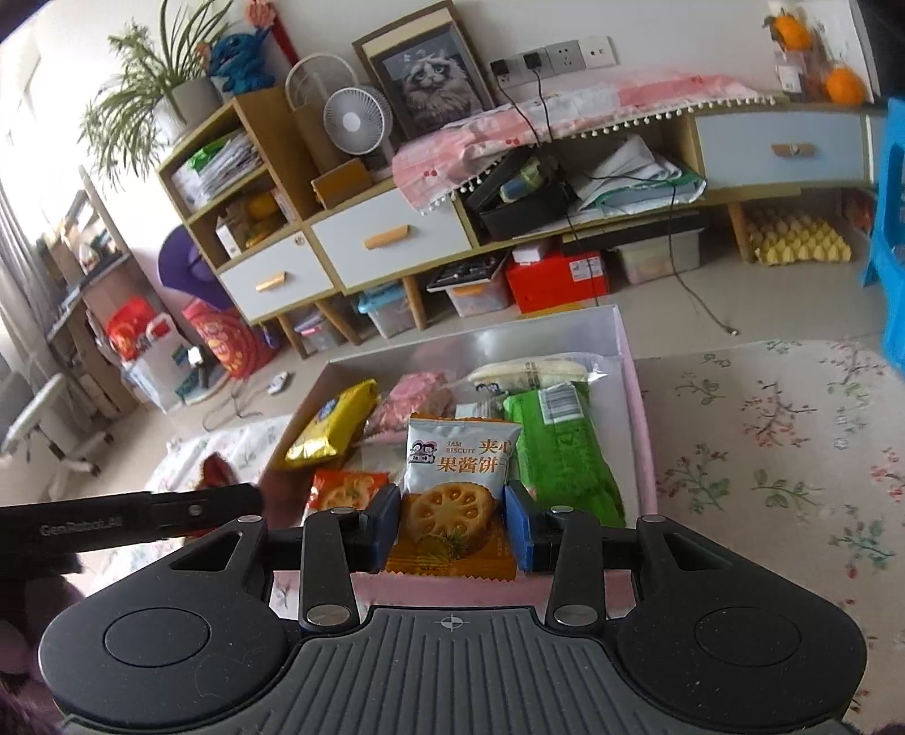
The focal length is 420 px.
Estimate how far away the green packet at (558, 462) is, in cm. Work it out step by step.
Physical span ≈ 4.2 cm
Edge pixels: (520, 473), (601, 451)
Span in pixels = √((601 - 520)² + (473 - 451)²) = 84 px
Depth = focal length × physical span / span in pixels = 420 × 4.2 / 84 = 21.0 cm
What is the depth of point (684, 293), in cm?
83.0
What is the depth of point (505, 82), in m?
0.850
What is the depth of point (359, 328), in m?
1.252
